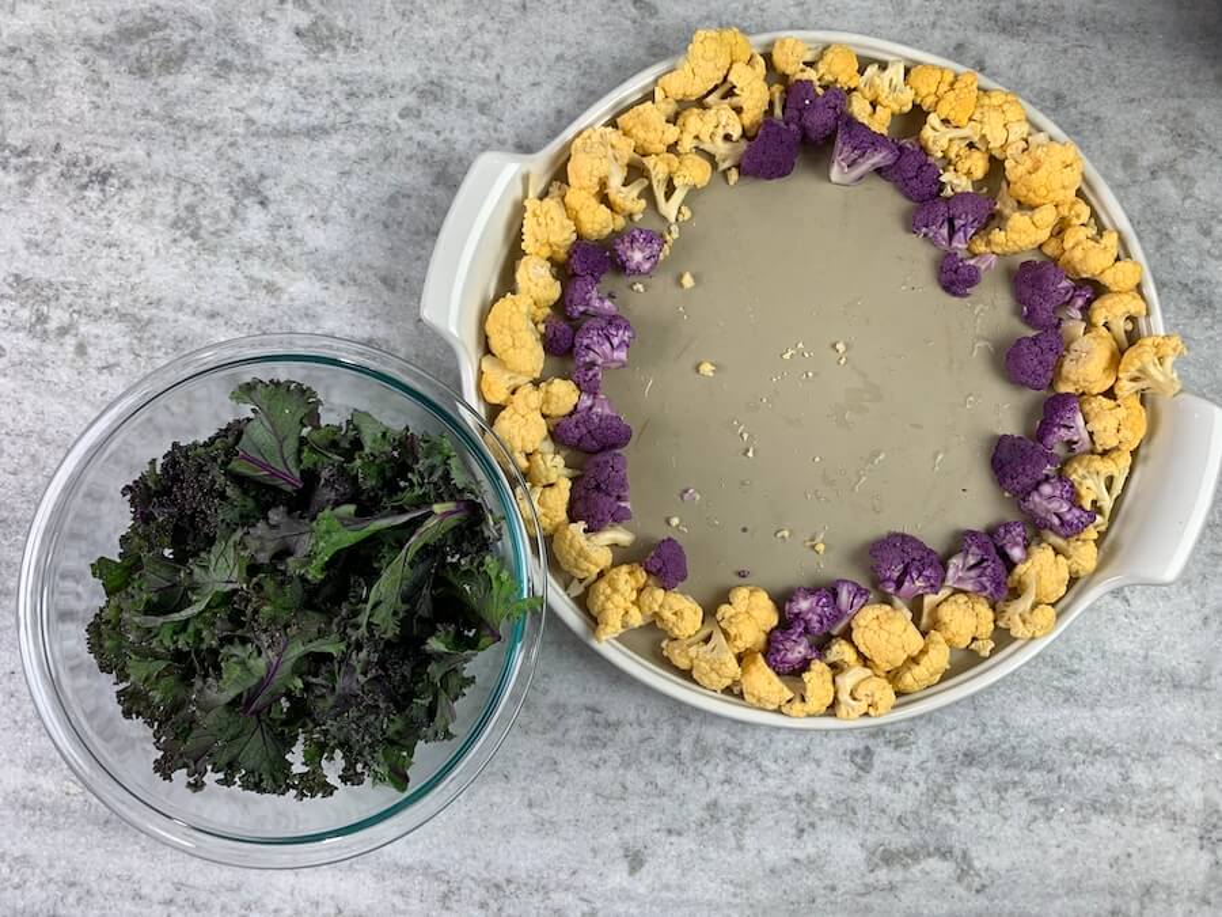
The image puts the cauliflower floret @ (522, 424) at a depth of 69.2 cm.
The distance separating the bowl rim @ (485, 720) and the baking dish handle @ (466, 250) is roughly 21.0 cm.
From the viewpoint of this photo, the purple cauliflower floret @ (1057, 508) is 69.6 cm away.
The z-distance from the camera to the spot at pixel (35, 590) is 64.5 cm.
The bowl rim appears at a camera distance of 65.4 cm.
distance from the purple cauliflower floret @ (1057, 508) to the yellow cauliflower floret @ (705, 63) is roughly 25.9 cm
